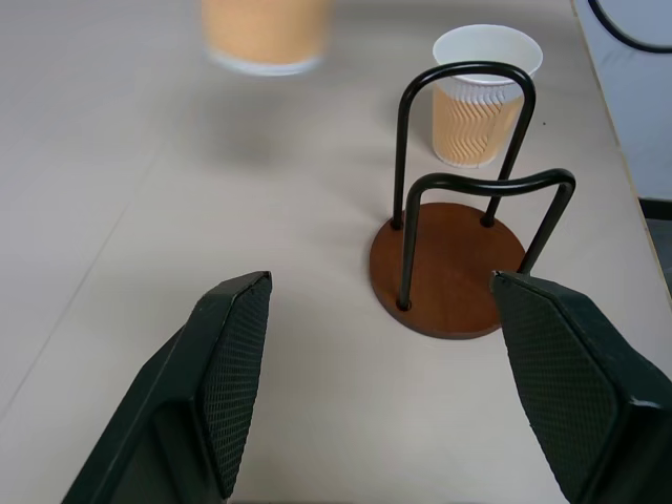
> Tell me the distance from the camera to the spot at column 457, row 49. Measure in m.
0.334
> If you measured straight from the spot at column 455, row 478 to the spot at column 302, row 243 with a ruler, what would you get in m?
0.177
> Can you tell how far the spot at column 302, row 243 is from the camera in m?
0.303
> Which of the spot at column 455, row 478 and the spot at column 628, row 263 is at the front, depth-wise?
spot at column 455, row 478
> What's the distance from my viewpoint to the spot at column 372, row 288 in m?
0.278
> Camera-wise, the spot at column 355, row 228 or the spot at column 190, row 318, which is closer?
spot at column 190, row 318
